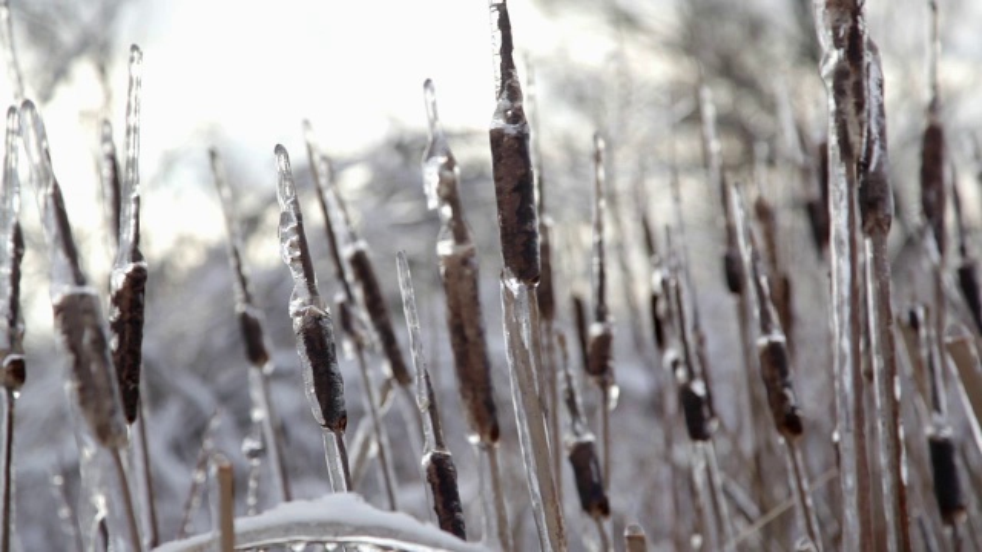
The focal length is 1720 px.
3 metres — is point <850, 382> closer than that to the camera? Return a boolean.
true
Which is nearer to us in this shot, the frozen reed stalk seen at <128, 261> or the tall slender stalk seen at <252, 336>? Use a full sentence.
Weighing the frozen reed stalk seen at <128, 261> against the tall slender stalk seen at <252, 336> for camera distance, the nearer is the frozen reed stalk.
What depth does the camera see the brown cattail head seen at <875, 155> at? Use a full sentence.
Along the camera's viewing axis, the brown cattail head seen at <875, 155> is 1.45 metres out.
Tell me the distance from the camera to point <519, 348>. Tell me briefly.
The camera sees point <519, 348> at a depth of 1.43 metres.
How far does the bulrush plant seen at <361, 310> lie from the point of view of this shot? Use a full sentence.
Looking through the camera, the bulrush plant seen at <361, 310> is about 2.13 metres away.
distance from camera to point <870, 453>? Tell me briefly.
Looking through the camera, point <870, 453> is about 1.52 metres away.
Say the depth of point <780, 374>. Use a full sentence.
From where the picture was taken, point <780, 374> is about 1.72 metres away.
